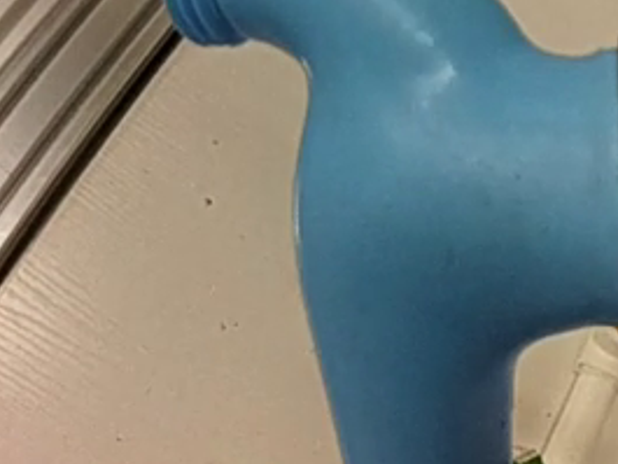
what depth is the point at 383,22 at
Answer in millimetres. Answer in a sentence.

The camera sees the point at 383,22 at a depth of 67 millimetres.

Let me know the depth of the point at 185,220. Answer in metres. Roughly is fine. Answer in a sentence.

The point at 185,220 is at a depth of 0.44 metres.

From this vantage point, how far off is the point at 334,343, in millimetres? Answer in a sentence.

The estimated depth of the point at 334,343 from the camera is 74 millimetres.

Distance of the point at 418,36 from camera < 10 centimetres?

yes

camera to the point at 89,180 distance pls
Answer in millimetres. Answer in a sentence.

Relative to the camera, the point at 89,180 sits at a depth of 433 millimetres.

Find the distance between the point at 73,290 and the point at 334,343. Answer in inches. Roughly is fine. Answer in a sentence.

The point at 334,343 lies at a distance from the point at 73,290 of about 15 inches.

